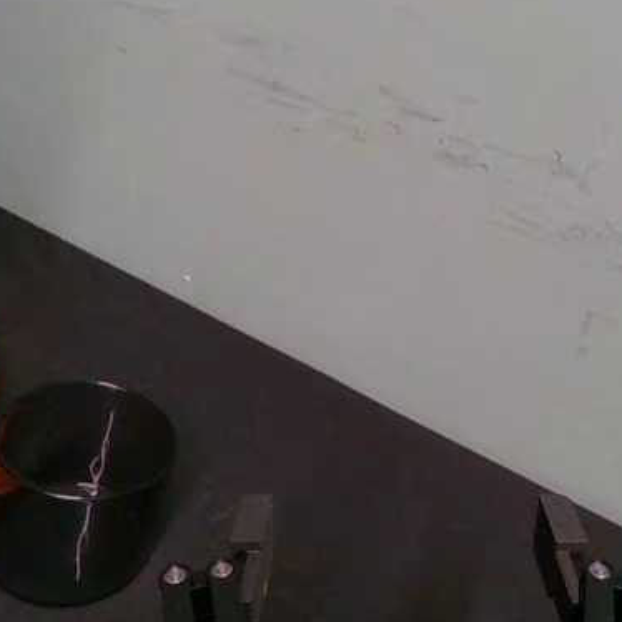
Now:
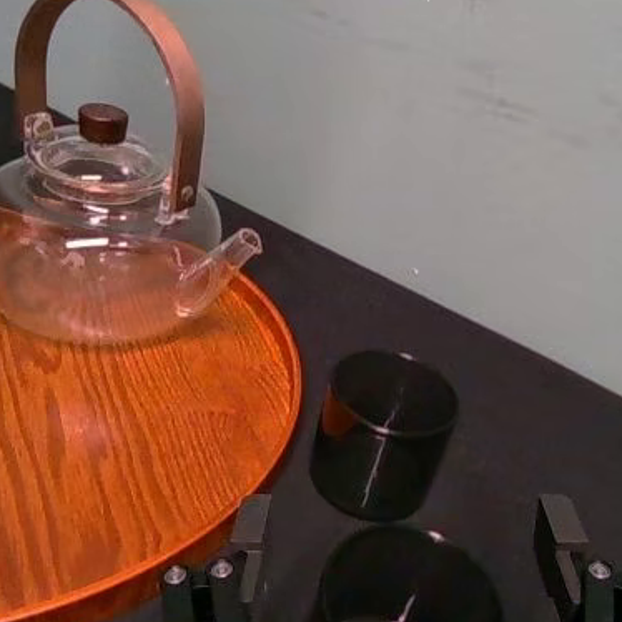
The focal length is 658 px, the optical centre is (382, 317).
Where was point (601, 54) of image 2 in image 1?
[379, 38]
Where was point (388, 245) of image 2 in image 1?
[153, 247]
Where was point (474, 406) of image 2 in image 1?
[232, 440]
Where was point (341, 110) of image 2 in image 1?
[93, 84]
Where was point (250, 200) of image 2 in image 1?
out of view
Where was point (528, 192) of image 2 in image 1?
[306, 190]
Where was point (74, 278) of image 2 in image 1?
out of view
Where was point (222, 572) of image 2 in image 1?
on the gripper
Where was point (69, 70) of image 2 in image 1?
out of view
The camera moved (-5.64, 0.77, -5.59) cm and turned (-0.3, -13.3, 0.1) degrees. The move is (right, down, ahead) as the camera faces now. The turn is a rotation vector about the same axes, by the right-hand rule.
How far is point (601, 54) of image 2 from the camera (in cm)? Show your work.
Match in image 1: (379, 38)
Lens distortion: small
Corrected for the turn = (379, 38) rotated by (0.3, 13.3, -0.1) degrees = (534, 26)
Shift in x = 534 − 601 = -67 px
Pixels from centre = 534 − 382 = 152 px
Depth = (focal length × move right − pixels from centre × move ahead) / shift = (658 × (-5.64) − 152 × (-5.59)) / (-67) = (-3711.12 − (-849.68)) / (-67) = -2861.44 / (-67) = 42.7 cm
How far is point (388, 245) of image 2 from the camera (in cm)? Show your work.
Match in image 1: (153, 247)
Lens distortion: small
Corrected for the turn = (153, 247) rotated by (0.3, 13.3, -0.1) degrees = (314, 247)
Shift in x = 314 − 388 = -74 px
Pixels from centre = 314 − 382 = -68 px
Depth = (focal length × move right − pixels from centre × move ahead) / shift = (658 × (-5.64) − (-68) × (-5.59)) / (-74) = (-3711.12 − 380.12) / (-74) = -4091.24 / (-74) = 55.3 cm
